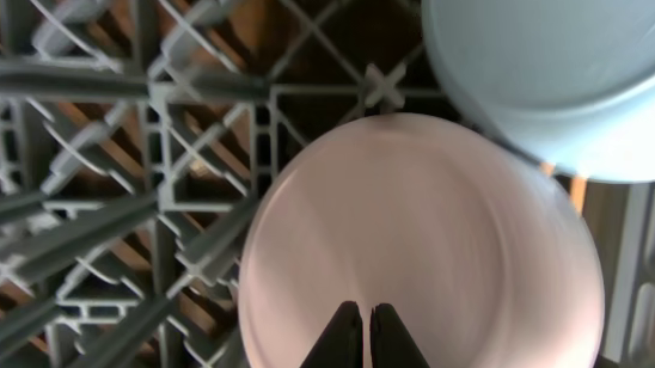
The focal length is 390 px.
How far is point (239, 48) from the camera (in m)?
0.180
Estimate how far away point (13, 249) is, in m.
0.113
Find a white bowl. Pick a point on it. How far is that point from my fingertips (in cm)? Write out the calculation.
Where the fingertips would meet: at (363, 322), depth ~ 9.5 cm
White bowl: at (410, 220), depth ~ 10.8 cm
Ahead = object depth - fingertip depth = 10.8 - 9.5 = 1.3 cm
Right of the fingertips ~ 1.3 cm
Down from the fingertips ~ -2.4 cm
Straight-line distance = sqrt(ahead**2 + right**2 + down**2) = sqrt(1.3**2 + 1.3**2 + (-2.4)**2) = 3.0 cm
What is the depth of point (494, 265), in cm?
10.1
